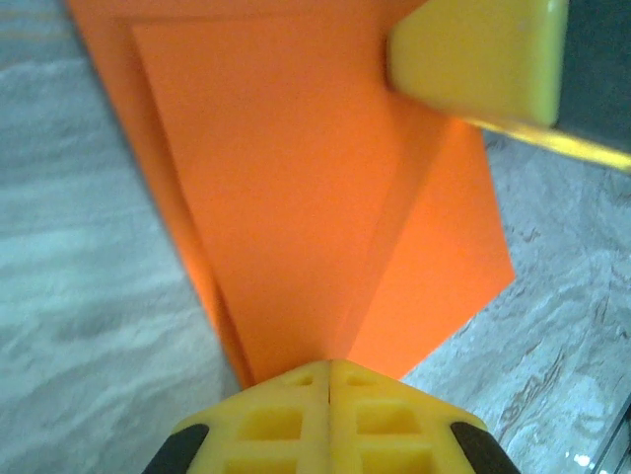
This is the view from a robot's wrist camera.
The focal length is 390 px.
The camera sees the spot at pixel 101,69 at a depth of 62mm.
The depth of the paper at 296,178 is 85mm.
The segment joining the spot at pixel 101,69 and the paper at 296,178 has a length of 40mm.
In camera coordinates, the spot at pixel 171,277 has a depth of 72mm.
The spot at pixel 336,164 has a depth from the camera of 91mm.
